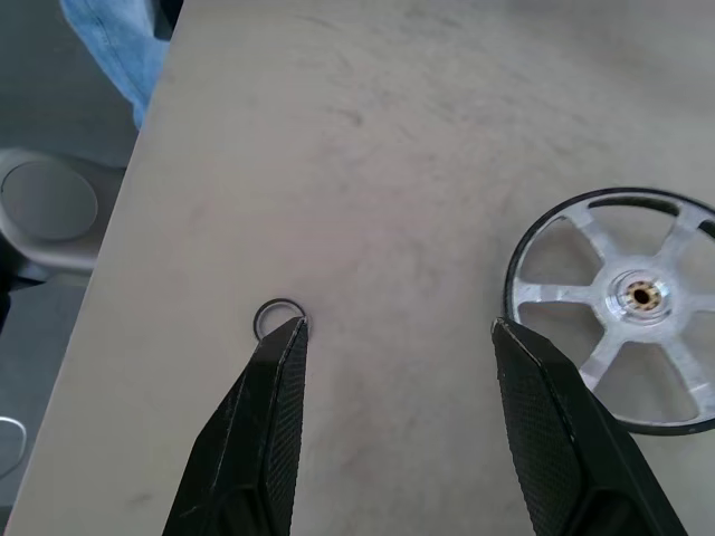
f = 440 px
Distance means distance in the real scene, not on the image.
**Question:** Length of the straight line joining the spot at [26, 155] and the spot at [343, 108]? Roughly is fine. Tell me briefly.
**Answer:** Close to 22 cm.

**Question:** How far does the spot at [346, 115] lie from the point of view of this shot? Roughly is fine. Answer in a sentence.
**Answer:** It's about 19 cm away.

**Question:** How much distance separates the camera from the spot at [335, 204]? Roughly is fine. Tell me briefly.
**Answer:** Somewhere near 17 cm.

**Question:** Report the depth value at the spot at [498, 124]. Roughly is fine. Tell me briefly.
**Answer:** Close to 20 cm.

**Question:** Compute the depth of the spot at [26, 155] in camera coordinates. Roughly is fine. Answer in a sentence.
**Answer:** It's about 28 cm away.

